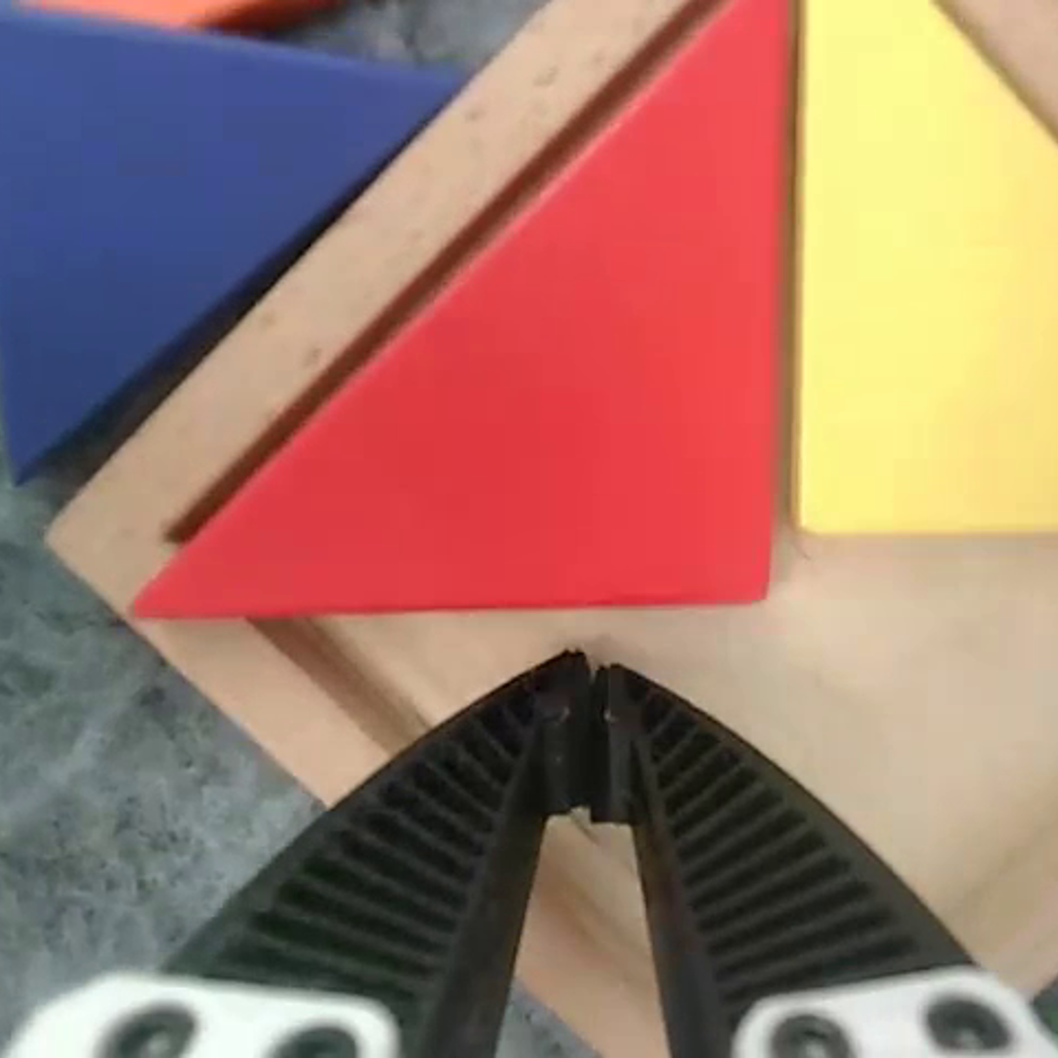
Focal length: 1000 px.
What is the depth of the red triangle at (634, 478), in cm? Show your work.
Real span ~ 5.4 cm
Endpoints: (446, 291), (752, 596)
Apparent span = sqrt((752 - 446)**2 + (596 - 291)**2) = 432 px
Depth = focal length * real span / apparent span = 1000 * 5.4 / 432 = 12.5 cm
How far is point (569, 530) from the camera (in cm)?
12.6
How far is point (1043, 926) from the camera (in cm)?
13.0
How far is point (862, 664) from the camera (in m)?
0.135
